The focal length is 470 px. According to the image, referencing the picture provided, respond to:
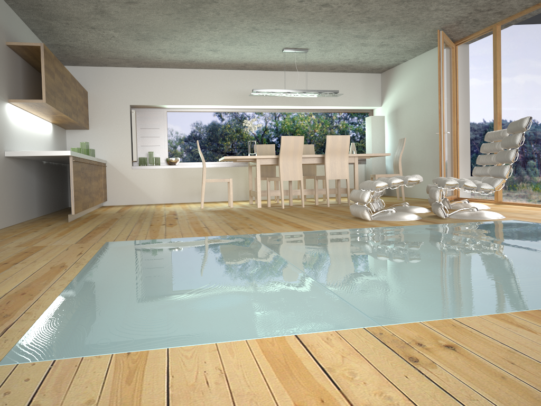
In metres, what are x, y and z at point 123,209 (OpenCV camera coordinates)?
(-2.30, 0.31, 7.33)

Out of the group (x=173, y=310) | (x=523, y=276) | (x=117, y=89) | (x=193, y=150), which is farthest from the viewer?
(x=193, y=150)

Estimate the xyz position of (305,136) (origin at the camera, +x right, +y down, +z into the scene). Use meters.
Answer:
(0.72, -1.08, 9.55)

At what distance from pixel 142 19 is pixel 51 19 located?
3.57 feet

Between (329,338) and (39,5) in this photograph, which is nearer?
(329,338)

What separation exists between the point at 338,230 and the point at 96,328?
2.65 m

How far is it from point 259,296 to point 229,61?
6.75m

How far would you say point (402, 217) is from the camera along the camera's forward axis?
461 cm

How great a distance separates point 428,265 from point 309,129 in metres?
7.33

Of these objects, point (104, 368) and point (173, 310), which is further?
point (173, 310)

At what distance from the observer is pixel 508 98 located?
6.18 meters

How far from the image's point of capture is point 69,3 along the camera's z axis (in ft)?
17.2

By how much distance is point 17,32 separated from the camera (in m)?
5.55

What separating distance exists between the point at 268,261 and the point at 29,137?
460 centimetres

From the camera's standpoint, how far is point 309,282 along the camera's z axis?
2106mm

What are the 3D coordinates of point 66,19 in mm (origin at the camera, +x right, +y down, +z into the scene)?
(-2499, -2080, 5746)

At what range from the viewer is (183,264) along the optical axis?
103 inches

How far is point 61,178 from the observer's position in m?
7.66

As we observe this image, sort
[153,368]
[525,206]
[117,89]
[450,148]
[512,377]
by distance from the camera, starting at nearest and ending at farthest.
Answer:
1. [512,377]
2. [153,368]
3. [525,206]
4. [450,148]
5. [117,89]

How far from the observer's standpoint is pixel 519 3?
5.61 meters

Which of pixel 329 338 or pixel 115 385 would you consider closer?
pixel 115 385

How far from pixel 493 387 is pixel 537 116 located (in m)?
5.58

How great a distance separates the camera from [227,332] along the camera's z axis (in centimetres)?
146
